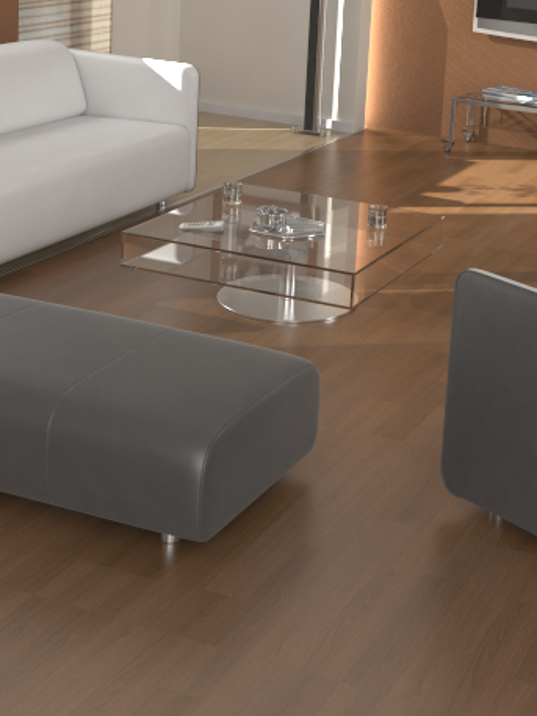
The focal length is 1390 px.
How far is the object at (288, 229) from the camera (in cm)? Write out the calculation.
Edges: (250, 228), (324, 225)
Real size ≈ 27.3 cm
Size in pixels = √((324 - 250)² + (228 - 225)²) = 74 px
Distance = focal length × real size / size in pixels = 1390 × 27.3 / 74 = 512.8 cm
